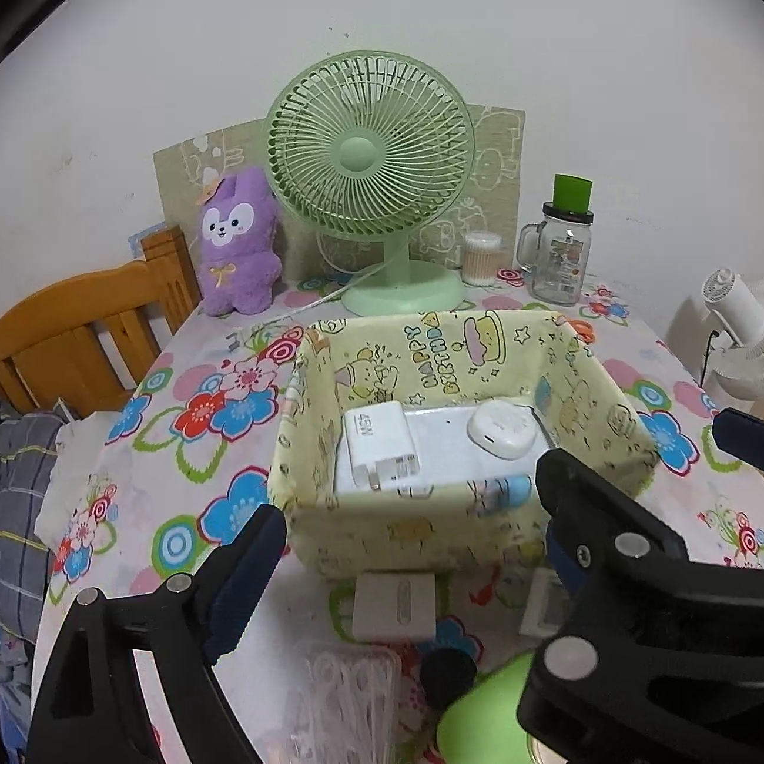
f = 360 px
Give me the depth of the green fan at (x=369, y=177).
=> 0.288 m, roughly.
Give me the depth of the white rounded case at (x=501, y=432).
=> 0.267 m, roughly.
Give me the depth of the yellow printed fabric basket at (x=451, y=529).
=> 0.160 m, roughly.
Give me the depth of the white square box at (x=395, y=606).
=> 0.177 m, roughly.
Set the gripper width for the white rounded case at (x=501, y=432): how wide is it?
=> I'd say 0.052 m.
